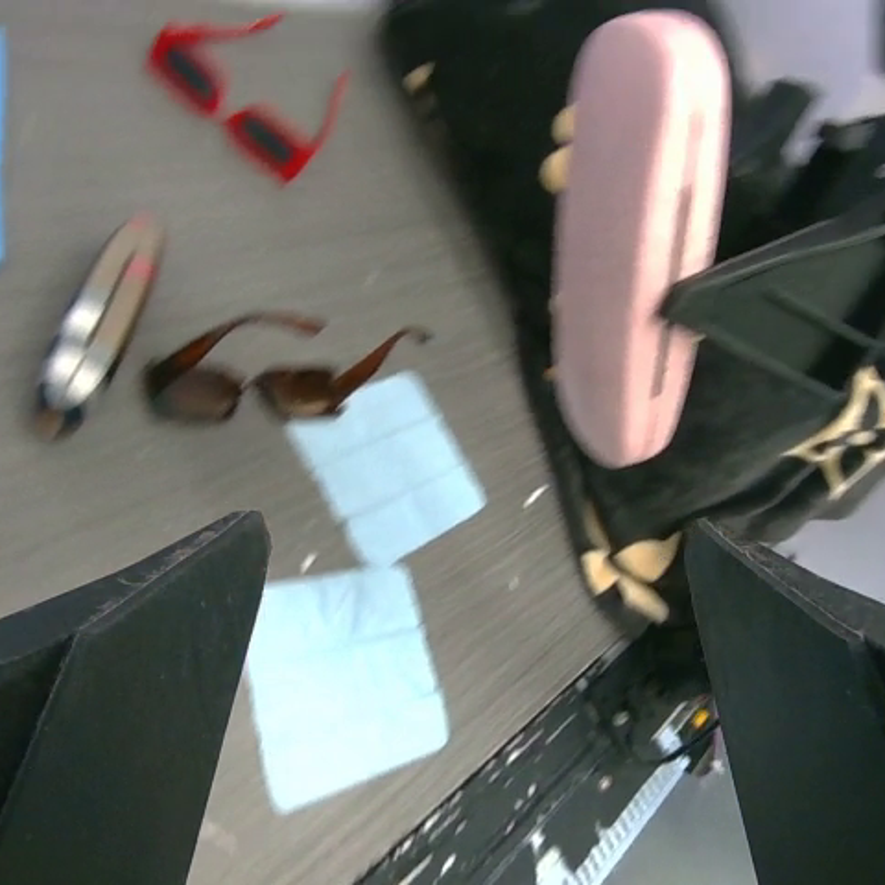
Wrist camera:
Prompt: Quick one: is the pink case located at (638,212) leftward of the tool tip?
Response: no

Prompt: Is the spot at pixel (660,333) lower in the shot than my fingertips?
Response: no

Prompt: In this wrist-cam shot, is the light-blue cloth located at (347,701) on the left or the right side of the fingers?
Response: left

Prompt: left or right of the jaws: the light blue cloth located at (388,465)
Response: left

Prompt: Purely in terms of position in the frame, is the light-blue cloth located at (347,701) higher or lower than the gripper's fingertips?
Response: lower

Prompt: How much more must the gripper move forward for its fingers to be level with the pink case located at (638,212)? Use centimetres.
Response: 11.4cm

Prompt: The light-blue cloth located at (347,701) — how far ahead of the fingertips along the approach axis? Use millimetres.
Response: 94mm

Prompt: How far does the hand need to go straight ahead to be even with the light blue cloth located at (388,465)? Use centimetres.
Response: 27.5cm

